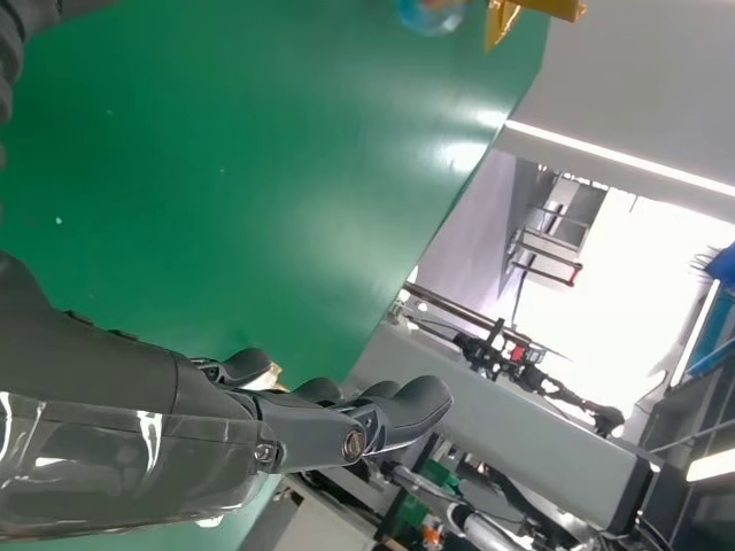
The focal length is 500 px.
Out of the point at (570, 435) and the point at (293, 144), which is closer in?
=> That's the point at (293, 144).
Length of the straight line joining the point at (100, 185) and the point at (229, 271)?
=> 13.9 cm or so.
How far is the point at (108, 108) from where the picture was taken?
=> Roughly 26.1 cm from the viewpoint.
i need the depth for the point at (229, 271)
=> That's 39.7 cm.
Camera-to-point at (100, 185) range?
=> It's roughly 27.4 cm from the lens.
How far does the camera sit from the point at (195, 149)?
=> About 32.3 cm.
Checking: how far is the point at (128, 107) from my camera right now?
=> 27.0 cm from the camera.
